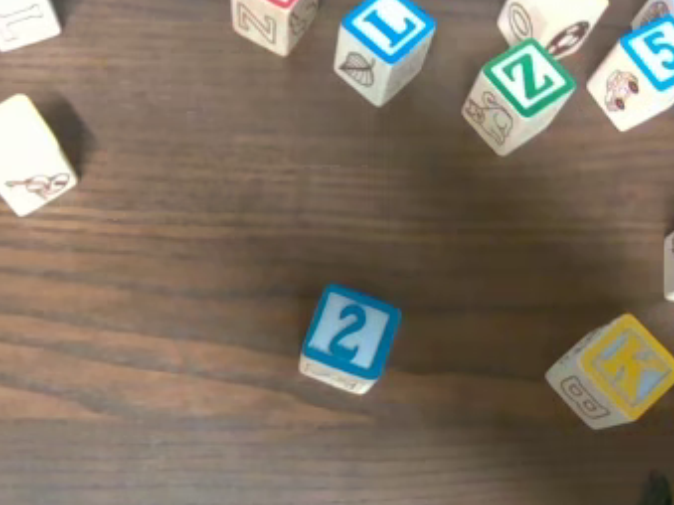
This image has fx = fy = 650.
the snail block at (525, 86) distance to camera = 26 centimetres
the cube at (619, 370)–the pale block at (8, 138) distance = 25 centimetres
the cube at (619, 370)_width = 4 centimetres
